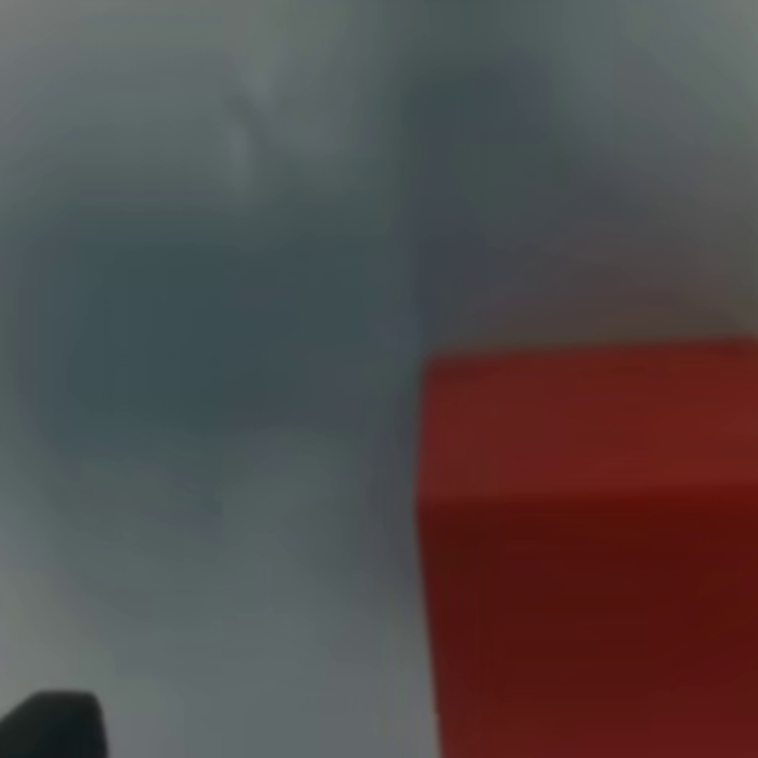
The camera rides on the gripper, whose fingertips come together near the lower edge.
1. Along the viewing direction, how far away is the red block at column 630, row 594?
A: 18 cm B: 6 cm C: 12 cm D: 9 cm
C: 12 cm
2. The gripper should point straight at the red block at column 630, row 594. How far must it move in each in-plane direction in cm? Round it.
Right 1 cm and up 1 cm.
